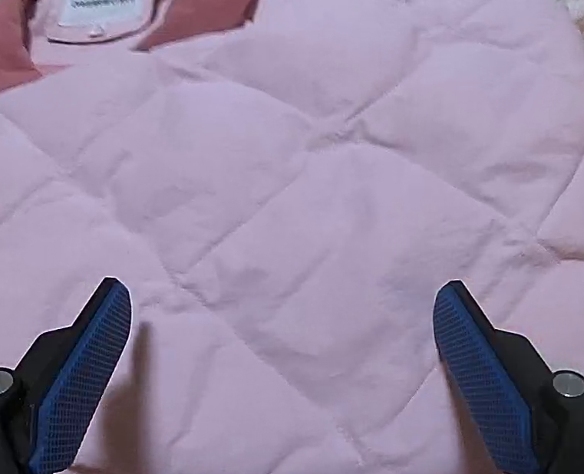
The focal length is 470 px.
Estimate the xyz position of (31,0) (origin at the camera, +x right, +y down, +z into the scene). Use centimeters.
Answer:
(-20.4, -17.7, 29.2)

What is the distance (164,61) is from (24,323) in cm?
12.2

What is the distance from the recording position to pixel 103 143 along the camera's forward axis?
6.70 inches

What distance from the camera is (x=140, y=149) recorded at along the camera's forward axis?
168 millimetres

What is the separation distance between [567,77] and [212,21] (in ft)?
0.590

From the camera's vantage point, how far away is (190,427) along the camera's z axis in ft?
0.405

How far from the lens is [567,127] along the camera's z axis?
145 millimetres

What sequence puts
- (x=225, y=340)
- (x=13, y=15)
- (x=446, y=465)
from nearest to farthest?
(x=446, y=465) → (x=225, y=340) → (x=13, y=15)

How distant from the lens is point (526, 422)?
0.071 metres

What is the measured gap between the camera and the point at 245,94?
6.80 inches

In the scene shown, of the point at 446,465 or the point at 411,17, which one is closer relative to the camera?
the point at 446,465

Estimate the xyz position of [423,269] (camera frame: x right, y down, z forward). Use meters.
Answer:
(0.039, 0.010, 0.137)

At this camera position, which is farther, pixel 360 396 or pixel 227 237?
pixel 227 237

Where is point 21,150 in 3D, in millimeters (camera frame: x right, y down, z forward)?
(-115, -33, 174)

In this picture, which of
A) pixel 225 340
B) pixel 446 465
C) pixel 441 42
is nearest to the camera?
pixel 446 465

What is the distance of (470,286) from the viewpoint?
13.1 cm

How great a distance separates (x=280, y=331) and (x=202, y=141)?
2.96 inches

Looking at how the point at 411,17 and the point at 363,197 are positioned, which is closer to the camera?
the point at 363,197

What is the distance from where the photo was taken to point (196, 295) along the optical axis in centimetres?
14.1

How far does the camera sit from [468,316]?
10.3cm

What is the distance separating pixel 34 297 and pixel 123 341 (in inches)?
1.90

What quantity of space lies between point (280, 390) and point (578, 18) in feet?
0.894

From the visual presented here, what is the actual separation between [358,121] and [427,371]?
90 mm
